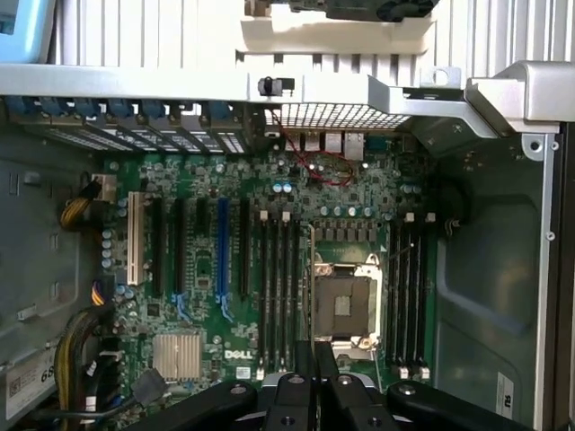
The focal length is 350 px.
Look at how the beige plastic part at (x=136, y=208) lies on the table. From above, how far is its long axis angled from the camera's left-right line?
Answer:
Around 89 degrees.
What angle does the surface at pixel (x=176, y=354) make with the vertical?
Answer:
Around 83 degrees.
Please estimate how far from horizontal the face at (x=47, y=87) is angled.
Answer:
Around 6 degrees.
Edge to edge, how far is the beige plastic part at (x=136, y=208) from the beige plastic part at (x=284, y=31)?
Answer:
Around 17.1 cm.
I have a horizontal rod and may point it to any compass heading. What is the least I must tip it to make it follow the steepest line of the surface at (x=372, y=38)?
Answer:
Around 55 degrees.
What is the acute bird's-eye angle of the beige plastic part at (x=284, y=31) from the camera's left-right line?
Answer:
Around 1 degree.
